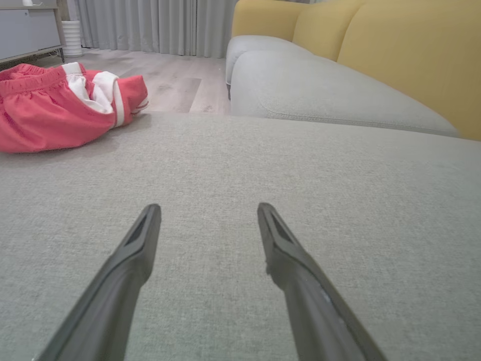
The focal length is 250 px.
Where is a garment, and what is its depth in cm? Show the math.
Pixel: (55, 108)
Edges: (53, 67), (55, 149)
Size in the image = √((55 − 53)² + (149 − 67)²) = 82 px
Real size ≈ 9.6 cm
Distance = focal length × real size / size in the image = 250 × 9.6 / 82 = 29.3 cm
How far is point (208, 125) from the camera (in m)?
0.38
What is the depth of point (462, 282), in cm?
17.4
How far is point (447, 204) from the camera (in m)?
0.24
